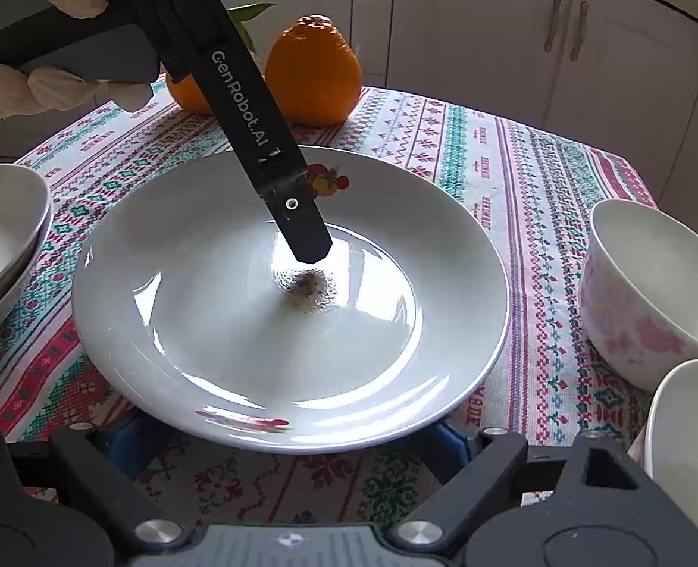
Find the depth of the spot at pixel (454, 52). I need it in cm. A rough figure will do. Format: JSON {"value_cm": 86}
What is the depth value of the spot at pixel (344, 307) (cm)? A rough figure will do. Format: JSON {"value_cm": 18}
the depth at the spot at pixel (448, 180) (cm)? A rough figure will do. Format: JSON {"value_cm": 31}
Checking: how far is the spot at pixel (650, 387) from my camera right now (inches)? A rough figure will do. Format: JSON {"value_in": 6}
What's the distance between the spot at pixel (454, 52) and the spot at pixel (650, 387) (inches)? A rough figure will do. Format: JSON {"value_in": 35}
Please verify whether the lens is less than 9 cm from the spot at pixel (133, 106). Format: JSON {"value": false}
